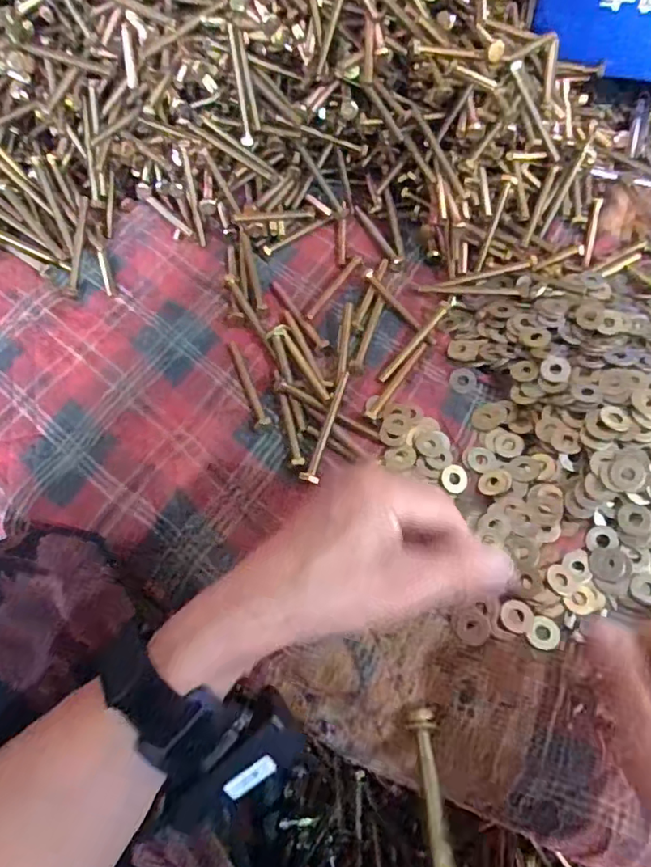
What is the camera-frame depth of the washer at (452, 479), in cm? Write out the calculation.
Opposite edges: (454, 464), (454, 495)
True size across the line of sight: about 2.1 cm
Apparent size = 495 - 464 = 31 px
Focal length: about 570 px
Depth = focal length * true size / apparent size = 570 * 2.1 / 31 = 38.6 cm
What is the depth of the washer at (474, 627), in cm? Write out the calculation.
Opposite edges: (453, 627), (491, 627)
True size across the line of sight: about 2.2 cm
Apparent size = 491 - 453 = 38 px
Depth = focal length * true size / apparent size = 570 * 2.2 / 38 = 33.0 cm
